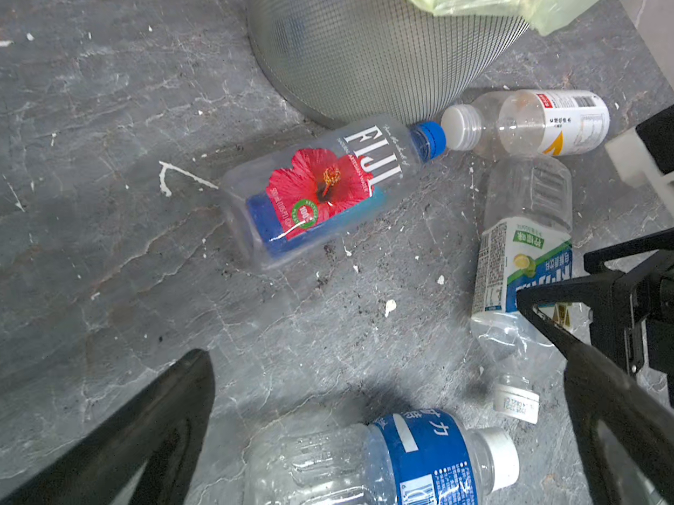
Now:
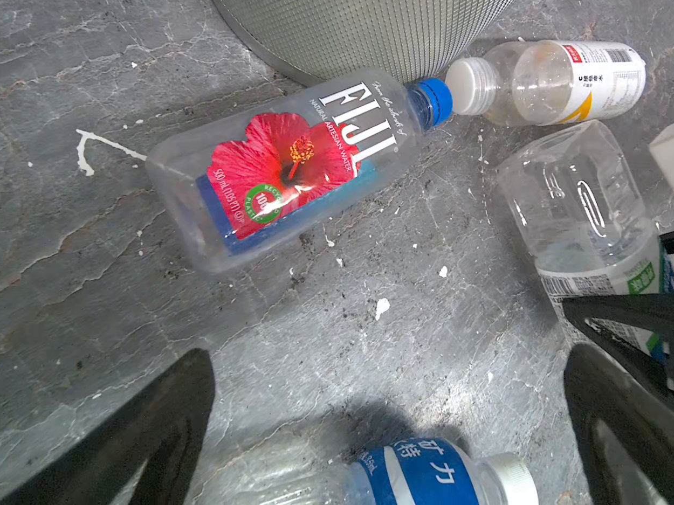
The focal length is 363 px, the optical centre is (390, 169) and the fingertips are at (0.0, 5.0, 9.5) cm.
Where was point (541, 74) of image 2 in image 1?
[519, 117]
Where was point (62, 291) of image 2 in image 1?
[148, 283]
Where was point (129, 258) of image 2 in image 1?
[196, 260]
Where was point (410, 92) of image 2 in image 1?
[412, 132]
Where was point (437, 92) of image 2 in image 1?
[434, 132]
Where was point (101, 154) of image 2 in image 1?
[176, 180]
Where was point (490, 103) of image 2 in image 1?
[477, 140]
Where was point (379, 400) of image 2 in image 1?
[388, 383]
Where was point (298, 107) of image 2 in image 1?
[327, 144]
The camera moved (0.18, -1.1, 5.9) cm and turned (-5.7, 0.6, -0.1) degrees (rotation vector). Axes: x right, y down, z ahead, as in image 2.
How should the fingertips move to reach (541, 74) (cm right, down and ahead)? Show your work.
Match in image 1: (519, 117)
Lens distortion: small
Corrected for the turn = (519, 117) rotated by (5.7, -0.6, 0.1) degrees = (517, 80)
Shift in x = 517 - 541 = -24 px
Pixels from centre = 517 - 390 = 127 px
Depth = (focal length * move right - pixels from centre * move ahead) / shift = (363 * 0.18 - 127 * 5.9) / (-24) = (65.34 - 749.3) / (-24) = -683.96 / (-24) = 28.5 cm
Right of the camera ~ 11.9 cm
Down from the camera ~ -7.0 cm
From the fingertips = (right, down, depth) - fingertips = (11.9, -7.0, 28.5) - (0.0, 5.0, 9.5) = (11.9, -12.0, 19.0) cm
Between the fingers? no
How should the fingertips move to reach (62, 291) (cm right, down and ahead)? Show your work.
Match in image 1: (148, 283)
Lens distortion: small
Corrected for the turn = (148, 283) rotated by (5.7, -0.6, 0.1) degrees = (149, 245)
Shift in x = 149 - 62 = 87 px
Pixels from centre = 149 - 390 = -241 px
Depth = (focal length * move right - pixels from centre * move ahead) / shift = (363 * 0.18 - (-241) * 5.9) / 87 = (65.34 - (-1421.9)) / 87 = 1487.24 / 87 = 17.1 cm
Right of the camera ~ -15.5 cm
Down from the camera ~ 5.4 cm
From the fingertips = (right, down, depth) - fingertips = (-15.5, 5.4, 17.1) - (0.0, 5.0, 9.5) = (-15.5, 0.4, 7.6) cm
Between the fingers? no
